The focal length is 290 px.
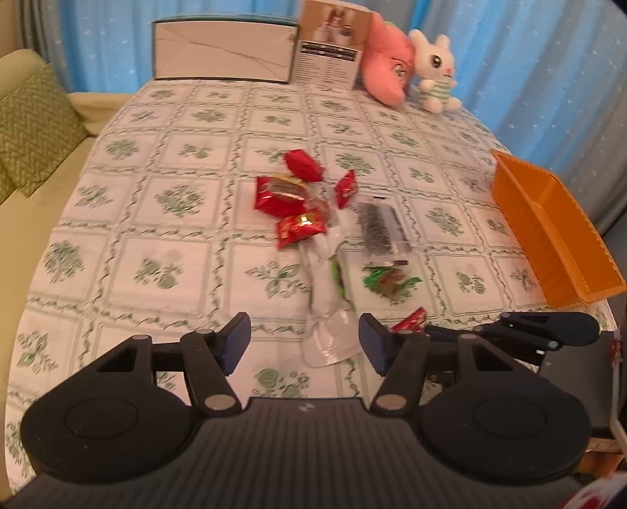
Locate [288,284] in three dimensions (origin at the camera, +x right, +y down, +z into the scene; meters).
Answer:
(-0.015, 0.030, 0.241)

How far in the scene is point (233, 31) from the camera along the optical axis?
0.412 metres

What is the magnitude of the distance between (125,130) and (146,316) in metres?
0.290

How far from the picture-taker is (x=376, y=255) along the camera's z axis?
0.258 metres

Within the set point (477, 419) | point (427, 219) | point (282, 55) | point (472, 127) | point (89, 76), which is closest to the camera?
point (477, 419)

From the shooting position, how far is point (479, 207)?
37.1cm

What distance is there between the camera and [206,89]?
1.453 feet

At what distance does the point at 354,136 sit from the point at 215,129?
0.199 m

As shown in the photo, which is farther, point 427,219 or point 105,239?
point 427,219

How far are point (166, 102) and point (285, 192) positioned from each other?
1.014 ft

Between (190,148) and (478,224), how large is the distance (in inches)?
15.22

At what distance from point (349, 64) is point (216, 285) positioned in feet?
1.678

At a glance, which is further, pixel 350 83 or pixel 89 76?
pixel 89 76

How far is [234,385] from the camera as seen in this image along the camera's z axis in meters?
0.182

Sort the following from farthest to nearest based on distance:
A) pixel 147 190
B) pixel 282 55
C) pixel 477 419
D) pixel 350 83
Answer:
1. pixel 350 83
2. pixel 282 55
3. pixel 147 190
4. pixel 477 419

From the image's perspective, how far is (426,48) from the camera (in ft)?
1.547

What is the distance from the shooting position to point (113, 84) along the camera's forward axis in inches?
33.17

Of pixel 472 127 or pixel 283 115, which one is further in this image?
pixel 472 127

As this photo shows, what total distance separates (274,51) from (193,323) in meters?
0.489

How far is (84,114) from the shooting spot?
0.789 meters

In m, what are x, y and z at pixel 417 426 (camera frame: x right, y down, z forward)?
(0.024, 0.039, 0.052)

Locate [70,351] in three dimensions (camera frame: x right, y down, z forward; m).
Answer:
(-0.182, 0.080, 0.162)

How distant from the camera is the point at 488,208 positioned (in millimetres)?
374
